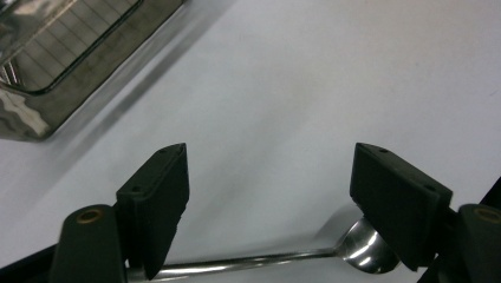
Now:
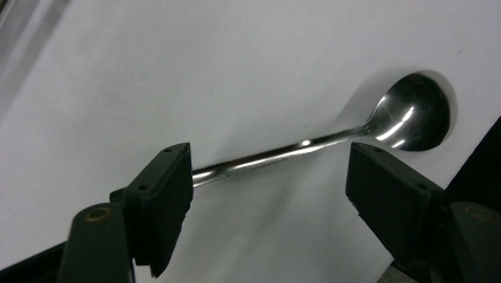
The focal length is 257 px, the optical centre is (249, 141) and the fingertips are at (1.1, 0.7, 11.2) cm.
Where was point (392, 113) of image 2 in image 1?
[359, 240]
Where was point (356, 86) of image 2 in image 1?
[333, 212]
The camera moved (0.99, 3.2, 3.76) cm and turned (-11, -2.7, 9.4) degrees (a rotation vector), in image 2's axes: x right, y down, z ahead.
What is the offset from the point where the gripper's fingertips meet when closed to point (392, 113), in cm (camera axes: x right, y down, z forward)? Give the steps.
Match in image 1: (359, 240)
Lens distortion: small
Without the rotation = (359, 240) rotated by (11, 2.7, -9.4) degrees = (379, 169)
Shift in y = 169 - 113 = 56 px
Pixels from centre = 169 - 141 = 28 px
Depth = (focal length * move down - pixels from centre * move ahead) / shift = (257 * 3.2 - 28 * 3.76) / 56 = (822.4 - 105.28) / 56 = 717.12 / 56 = 12.8 cm
Right of the camera = (x - centre x) * depth / focal length = (392 - 249) * 12.8 / 257 = 7.1 cm
Down from the camera = (y - centre y) * depth / focal length = (113 - 141) * 12.8 / 257 = -1.4 cm
From the fingertips = (right, down, depth) - fingertips = (7.1, -1.4, 12.8) - (1.1, 0.7, 11.2) = (6.0, -2.1, 1.6) cm
Between the fingers? no
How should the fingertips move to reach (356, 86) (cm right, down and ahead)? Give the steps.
Match in image 1: (333, 212)
Lens distortion: small
Without the rotation = (333, 212) rotated by (11, 2.7, -9.4) degrees = (350, 147)
Shift in y = 147 - 86 = 61 px
Pixels from centre = 147 - 141 = 6 px
Depth = (focal length * move down - pixels from centre * move ahead) / shift = (257 * 3.2 - 6 * 3.76) / 61 = (822.4 - 22.56) / 61 = 799.84 / 61 = 13.1 cm
Right of the camera = (x - centre x) * depth / focal length = (356 - 249) * 13.1 / 257 = 5.5 cm
Down from the camera = (y - centre y) * depth / focal length = (86 - 141) * 13.1 / 257 = -2.8 cm
From the fingertips = (right, down, depth) - fingertips = (5.5, -2.8, 13.1) - (1.1, 0.7, 11.2) = (4.4, -3.5, 1.9) cm
Between the fingers? no
